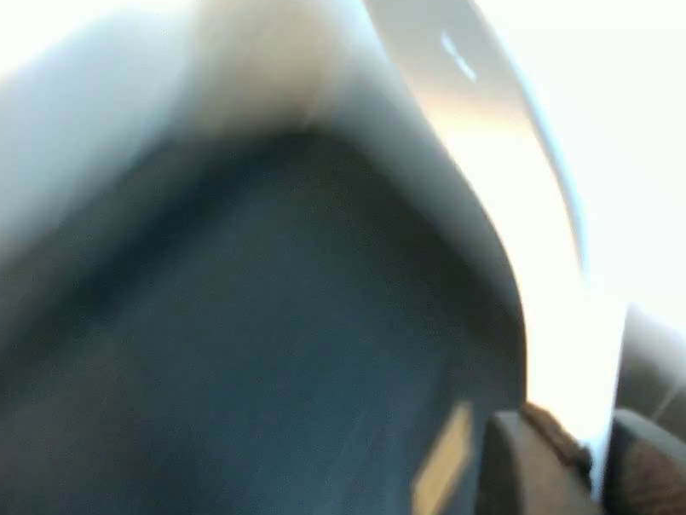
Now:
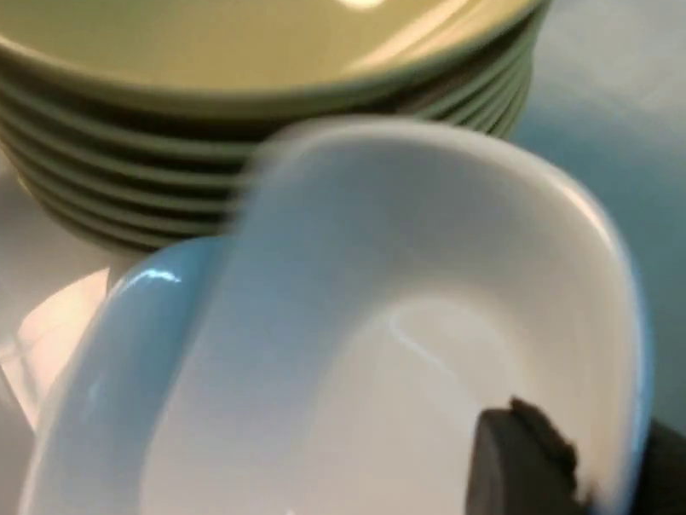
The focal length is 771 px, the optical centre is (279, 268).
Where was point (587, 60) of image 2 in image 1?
out of view
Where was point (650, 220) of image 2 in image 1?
out of view
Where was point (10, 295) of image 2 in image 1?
out of view
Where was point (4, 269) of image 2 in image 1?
out of view
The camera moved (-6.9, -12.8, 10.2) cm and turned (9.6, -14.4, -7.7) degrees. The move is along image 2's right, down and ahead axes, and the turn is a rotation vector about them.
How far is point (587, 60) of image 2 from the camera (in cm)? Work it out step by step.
Same point in image 1: out of view, so can't triangulate
Estimated depth ≈ 45.4 cm
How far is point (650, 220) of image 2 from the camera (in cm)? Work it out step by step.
Same point in image 1: out of view, so can't triangulate
Estimated depth ≈ 37.6 cm
